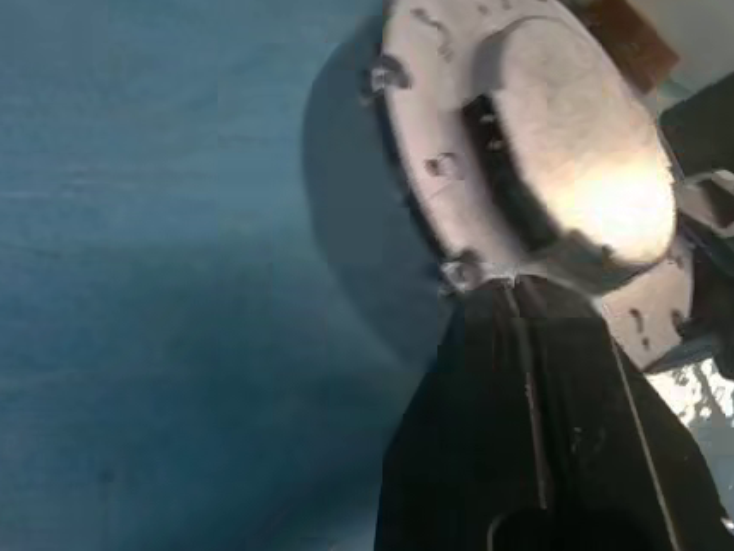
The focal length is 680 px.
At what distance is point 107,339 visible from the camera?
0.578 ft

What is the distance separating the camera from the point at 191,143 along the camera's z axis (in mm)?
246

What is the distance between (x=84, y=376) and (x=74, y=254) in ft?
0.123

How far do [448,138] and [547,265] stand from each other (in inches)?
1.13

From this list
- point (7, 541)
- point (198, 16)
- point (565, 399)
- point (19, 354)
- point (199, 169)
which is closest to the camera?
point (565, 399)

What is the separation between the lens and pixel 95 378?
16.8cm

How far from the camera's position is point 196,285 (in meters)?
0.204

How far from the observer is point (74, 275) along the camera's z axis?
0.599 feet

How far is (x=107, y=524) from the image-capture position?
14.9cm

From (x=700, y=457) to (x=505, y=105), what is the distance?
2.70 inches

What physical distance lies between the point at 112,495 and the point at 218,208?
0.105m

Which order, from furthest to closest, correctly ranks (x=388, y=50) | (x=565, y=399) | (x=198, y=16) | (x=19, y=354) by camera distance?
(x=198, y=16)
(x=19, y=354)
(x=388, y=50)
(x=565, y=399)

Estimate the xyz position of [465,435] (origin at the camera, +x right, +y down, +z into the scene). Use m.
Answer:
(0.010, 0.015, 0.065)

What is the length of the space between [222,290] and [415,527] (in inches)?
6.17

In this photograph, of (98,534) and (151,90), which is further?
(151,90)

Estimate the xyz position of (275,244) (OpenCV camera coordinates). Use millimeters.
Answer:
(-31, -11, 236)

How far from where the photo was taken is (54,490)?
14.7cm

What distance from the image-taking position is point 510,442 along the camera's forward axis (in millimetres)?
63

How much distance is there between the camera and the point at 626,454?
0.201 feet

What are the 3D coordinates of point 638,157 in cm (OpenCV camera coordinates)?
(6.0, -2.6, 14.2)

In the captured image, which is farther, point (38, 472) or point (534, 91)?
point (38, 472)

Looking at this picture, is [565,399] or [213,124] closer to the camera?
[565,399]

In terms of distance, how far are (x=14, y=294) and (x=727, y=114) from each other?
0.703 feet
